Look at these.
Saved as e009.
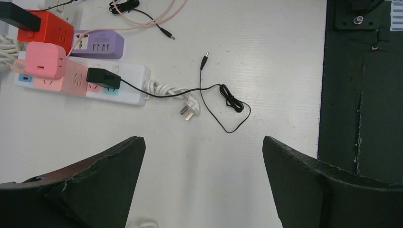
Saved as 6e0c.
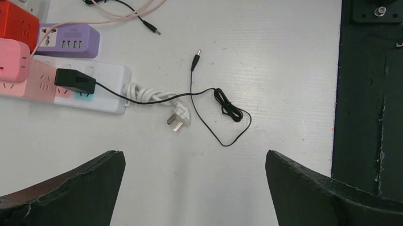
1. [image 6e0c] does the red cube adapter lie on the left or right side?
Left.
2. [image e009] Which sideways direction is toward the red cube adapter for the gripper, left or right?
Left.
